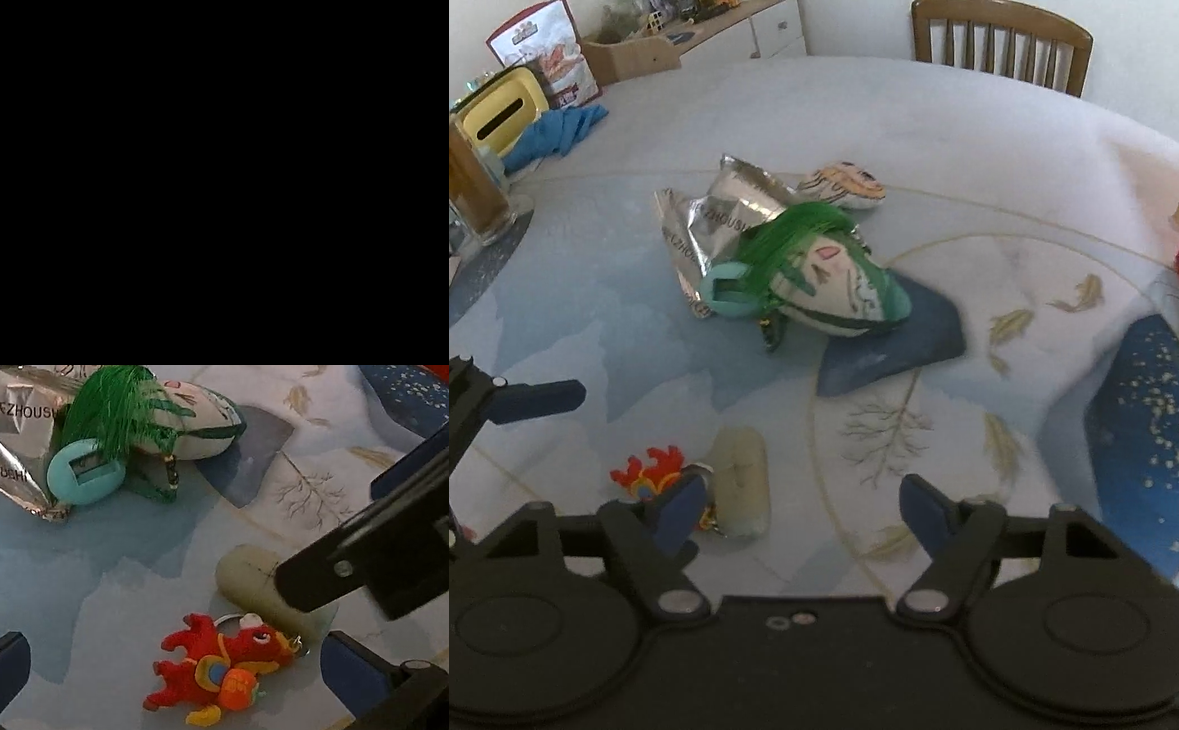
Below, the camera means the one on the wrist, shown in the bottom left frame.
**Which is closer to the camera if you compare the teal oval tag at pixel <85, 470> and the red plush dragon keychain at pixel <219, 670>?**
It's the red plush dragon keychain.

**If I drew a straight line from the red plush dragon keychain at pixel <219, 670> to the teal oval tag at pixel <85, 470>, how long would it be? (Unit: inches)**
Just about 4.6 inches.

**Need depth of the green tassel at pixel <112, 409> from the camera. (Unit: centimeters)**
The depth is 22.2 centimeters.

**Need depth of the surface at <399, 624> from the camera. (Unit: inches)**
It's 7.7 inches away.

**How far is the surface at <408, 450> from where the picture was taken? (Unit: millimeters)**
Roughly 279 millimeters.

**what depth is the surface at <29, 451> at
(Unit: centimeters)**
Somewhere near 21.7 centimeters.

